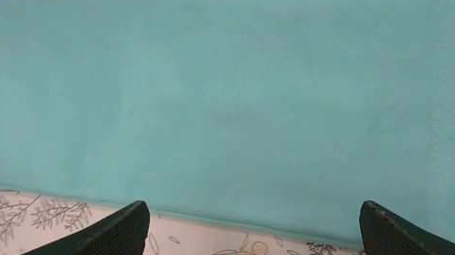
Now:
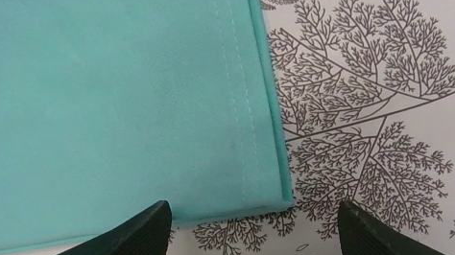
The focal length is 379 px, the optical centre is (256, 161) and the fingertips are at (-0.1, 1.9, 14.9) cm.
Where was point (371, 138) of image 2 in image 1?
out of view
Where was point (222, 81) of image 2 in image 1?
[429, 134]
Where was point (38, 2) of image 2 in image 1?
[291, 29]
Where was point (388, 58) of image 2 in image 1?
out of view
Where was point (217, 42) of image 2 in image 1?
[435, 102]
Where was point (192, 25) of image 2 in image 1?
[417, 82]
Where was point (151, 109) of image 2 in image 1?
[356, 139]
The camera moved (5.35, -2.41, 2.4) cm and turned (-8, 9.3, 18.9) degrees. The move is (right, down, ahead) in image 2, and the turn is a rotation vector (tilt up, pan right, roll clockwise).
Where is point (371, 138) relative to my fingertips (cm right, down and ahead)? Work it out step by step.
In image 1: out of view, so can't triangulate
Depth by eye ≈ 15.3 cm
Right of the camera = (x − centre x) × depth / focal length = (371 − 256) × 15.3 / 379 = 4.6 cm
Down from the camera = (y − centre y) × depth / focal length = (138 − 161) × 15.3 / 379 = -0.9 cm
Offset = (right, down, depth) − fingertips = (4.6, -0.9, 15.3) − (-0.1, 1.9, 14.9) = (4.7, -2.8, 0.4) cm
Between the fingers? no
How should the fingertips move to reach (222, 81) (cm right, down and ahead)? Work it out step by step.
In image 1: (429, 134)
Lens distortion: small
With the camera's turn undone = (429, 134) rotated by (8, -9.3, -18.9) degrees = (338, 40)
Shift in x = 338 − 222 = 116 px
Pixels from centre = 338 − 256 = 82 px
Depth = (focal length × move right − pixels from centre × move ahead) / shift = (379 × 5.35 − 82 × 2.4) / 116 = (2027.65 − 196.8) / 116 = 1830.85 / 116 = 15.8 cm
Right of the camera = (x − centre x) × depth / focal length = (222 − 256) × 15.8 / 379 = -1.4 cm
Down from the camera = (y − centre y) × depth / focal length = (81 − 161) × 15.8 / 379 = -3.3 cm
Offset = (right, down, depth) − fingertips = (-1.4, -3.3, 15.8) − (-0.1, 1.9, 14.9) = (-1.3, -5.2, 0.9) cm
Between the fingers? no
